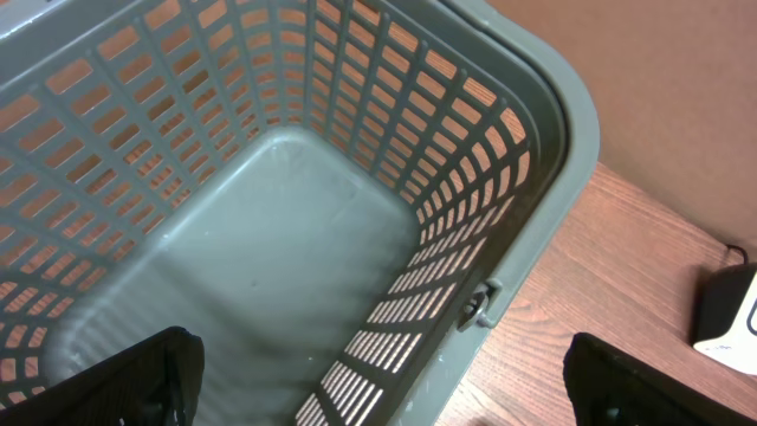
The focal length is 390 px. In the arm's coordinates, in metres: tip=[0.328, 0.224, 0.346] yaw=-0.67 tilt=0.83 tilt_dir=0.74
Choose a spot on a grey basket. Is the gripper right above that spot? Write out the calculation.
Grey basket: pixel (296, 167)
Spot straight below the gripper: (322, 356)
Gap right in the picture ~ -0.045 m
Gap up in the picture ~ 0.216 m
Picture right, in the arm's axes = (cos(yaw), sin(yaw)) = (cos(-0.67), sin(-0.67)) = (0.784, -0.621)
Picture up, in the arm's axes = (-sin(yaw), cos(yaw)) = (0.621, 0.784)
Move = gap right * picture right + gap up * picture up = -0.045 * (0.784, -0.621) + 0.216 * (0.621, 0.784) = (0.099, 0.197) m
New position = tip + move = (0.328, 0.224) + (0.099, 0.197) = (0.427, 0.421) m
Length of the move = sqrt(0.099**2 + 0.197**2) = 0.220 m
Lined up (within 0.02 m)? 0.220 >= 0.02, so no
